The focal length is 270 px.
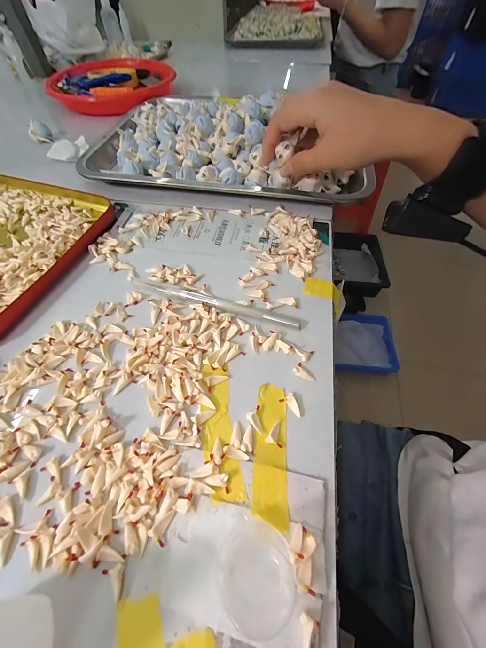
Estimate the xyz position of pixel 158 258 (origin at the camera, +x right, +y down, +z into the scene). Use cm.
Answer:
(-8.3, -6.5, 26.3)

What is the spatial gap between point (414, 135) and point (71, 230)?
0.322m

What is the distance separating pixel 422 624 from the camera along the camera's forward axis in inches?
8.06

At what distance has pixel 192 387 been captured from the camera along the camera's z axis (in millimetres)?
183

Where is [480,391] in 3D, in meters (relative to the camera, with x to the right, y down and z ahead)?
(0.851, 0.240, 0.959)

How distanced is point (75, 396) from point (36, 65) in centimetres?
74.7

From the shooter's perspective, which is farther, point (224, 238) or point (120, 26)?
point (120, 26)

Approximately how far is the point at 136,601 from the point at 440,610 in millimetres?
238

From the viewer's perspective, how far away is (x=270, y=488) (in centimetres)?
15.2

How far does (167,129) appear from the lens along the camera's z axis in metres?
0.358

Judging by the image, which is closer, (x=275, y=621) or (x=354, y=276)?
(x=275, y=621)

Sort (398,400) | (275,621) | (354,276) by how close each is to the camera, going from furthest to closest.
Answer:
1. (354,276)
2. (398,400)
3. (275,621)

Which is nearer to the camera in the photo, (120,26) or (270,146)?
(270,146)

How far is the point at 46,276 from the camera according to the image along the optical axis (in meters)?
0.241

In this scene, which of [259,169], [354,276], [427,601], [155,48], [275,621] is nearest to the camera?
[275,621]

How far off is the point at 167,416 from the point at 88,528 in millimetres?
67

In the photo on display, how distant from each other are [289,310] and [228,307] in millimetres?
52

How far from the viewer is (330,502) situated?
151 mm

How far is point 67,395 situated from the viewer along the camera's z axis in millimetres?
181

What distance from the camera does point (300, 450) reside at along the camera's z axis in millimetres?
167

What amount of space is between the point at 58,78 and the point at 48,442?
61.3 cm

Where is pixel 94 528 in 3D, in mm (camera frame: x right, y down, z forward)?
(-79, 108, 141)

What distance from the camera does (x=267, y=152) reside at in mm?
277
